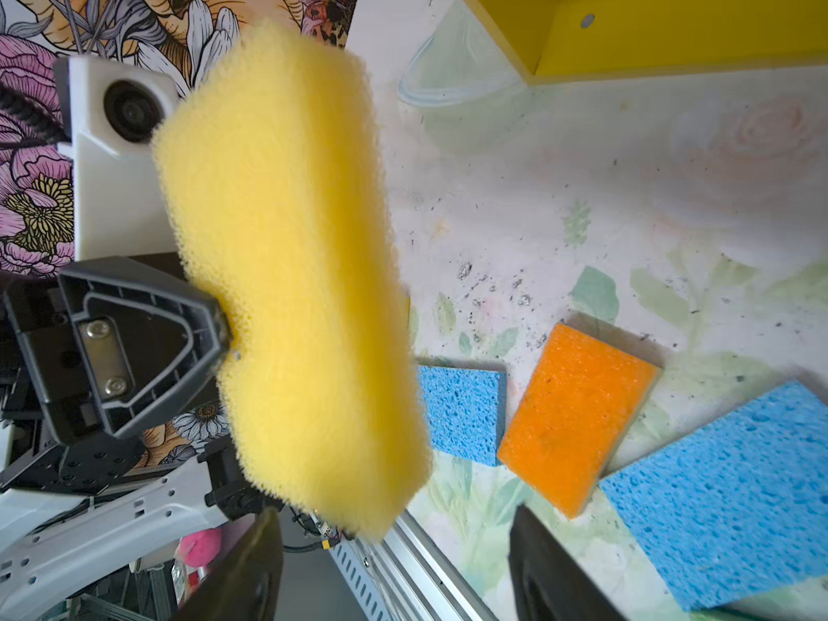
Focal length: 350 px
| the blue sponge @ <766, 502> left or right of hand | right |
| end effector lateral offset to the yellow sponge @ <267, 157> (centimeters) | 2.8 to the left |
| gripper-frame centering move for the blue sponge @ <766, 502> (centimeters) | 20.1 to the right, then 7.4 down |
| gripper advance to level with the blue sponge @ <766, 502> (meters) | 0.063 |
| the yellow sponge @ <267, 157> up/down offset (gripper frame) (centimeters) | 8.4 up |
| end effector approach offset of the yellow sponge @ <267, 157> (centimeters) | 2.6 |
